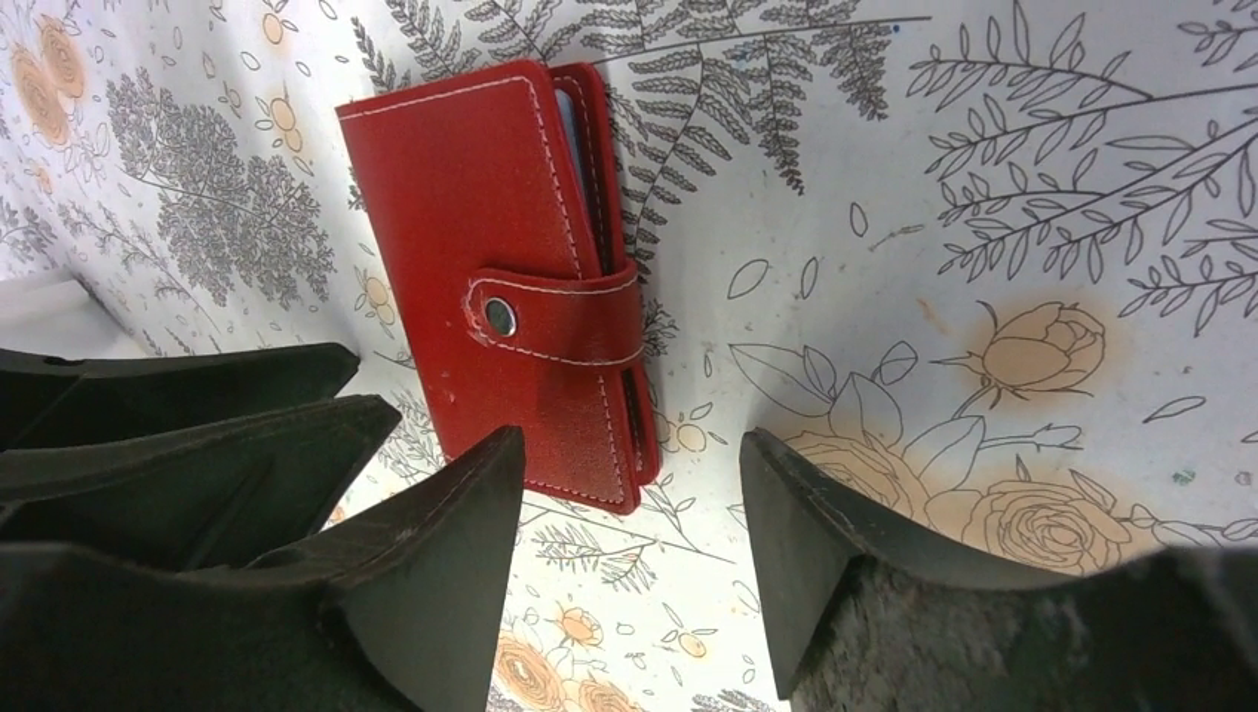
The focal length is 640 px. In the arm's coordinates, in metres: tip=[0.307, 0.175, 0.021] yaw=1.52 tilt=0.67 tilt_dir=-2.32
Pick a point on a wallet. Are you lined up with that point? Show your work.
Wallet: pixel (491, 200)
Spot straight below the gripper: (634, 439)
Gap right in the image ≈ -0.033 m
Gap up in the image ≈ 0.052 m
Image right, in the arm's axes = (cos(yaw), sin(yaw)) = (cos(1.52), sin(1.52)) = (0.051, 0.999)
Image up, in the arm's axes = (-sin(yaw), cos(yaw)) = (-0.999, 0.051)
Move = gap right × image right + gap up × image up = -0.033 × (0.051, 0.999) + 0.052 × (-0.999, 0.051) = (-0.054, -0.030) m
Goal = tip + move = (0.307, 0.175) + (-0.054, -0.030) = (0.253, 0.145) m
Distance to move = √((-0.054)² + (-0.030)²) = 0.062 m
Lined up (within 0.02 m)? 0.062 ≥ 0.02, so no
